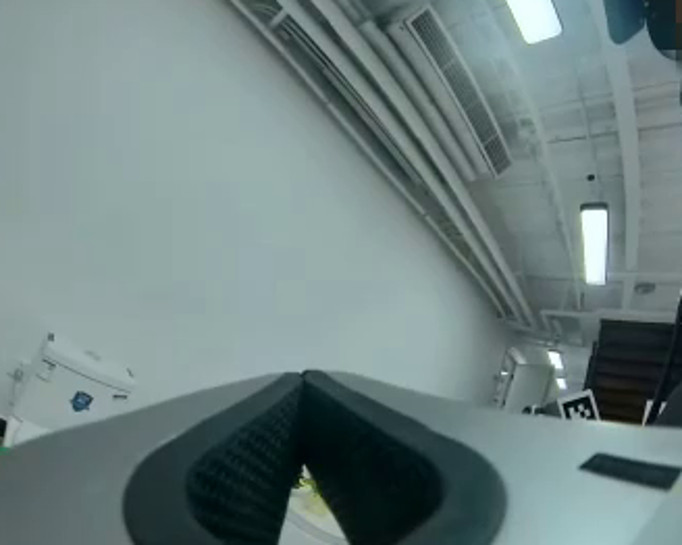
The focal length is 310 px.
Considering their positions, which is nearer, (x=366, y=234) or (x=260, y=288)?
(x=260, y=288)

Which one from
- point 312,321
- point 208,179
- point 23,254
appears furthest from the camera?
point 312,321

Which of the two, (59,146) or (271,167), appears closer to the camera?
(59,146)

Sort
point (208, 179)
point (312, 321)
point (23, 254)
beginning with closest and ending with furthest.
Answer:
point (23, 254), point (208, 179), point (312, 321)

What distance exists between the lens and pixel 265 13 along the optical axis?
1.214m

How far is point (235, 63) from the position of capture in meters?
1.181

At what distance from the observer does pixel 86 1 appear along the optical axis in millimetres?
645

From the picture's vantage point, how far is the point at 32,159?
0.666 m

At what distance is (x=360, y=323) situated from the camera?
2084mm

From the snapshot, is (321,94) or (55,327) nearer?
(55,327)

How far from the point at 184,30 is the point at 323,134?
0.909 m

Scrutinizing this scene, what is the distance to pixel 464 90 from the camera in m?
1.529

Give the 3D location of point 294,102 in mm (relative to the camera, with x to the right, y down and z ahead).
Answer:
(-235, -881, 1464)

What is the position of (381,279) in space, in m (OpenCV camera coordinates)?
(0.283, 0.054, 2.216)

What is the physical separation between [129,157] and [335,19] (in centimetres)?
107.3

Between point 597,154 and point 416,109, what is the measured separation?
3.873 feet

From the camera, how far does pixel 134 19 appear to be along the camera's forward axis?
0.802 meters

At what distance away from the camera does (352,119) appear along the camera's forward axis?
1.743m

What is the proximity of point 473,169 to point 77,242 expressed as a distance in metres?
2.273

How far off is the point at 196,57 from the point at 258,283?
3.476 ft

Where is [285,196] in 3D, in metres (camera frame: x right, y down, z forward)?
(-0.272, -0.374, 1.502)

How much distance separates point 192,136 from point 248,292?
72.6 cm

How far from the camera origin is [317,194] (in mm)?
1660
